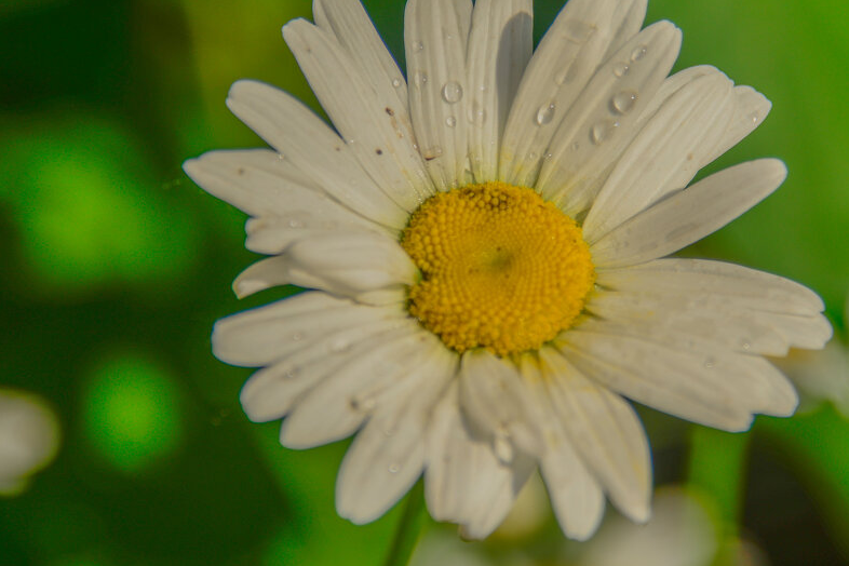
the yellow pollen disc at [496, 267] width estimate: 1.5 cm
real length of the white petal at [683, 377]: 1.8 cm
estimated width of the white petal at [683, 377]: 0.5 cm
Euclidean distance the white petal at [683, 377] to the yellow pollen disc at [496, 267]: 1.7 cm
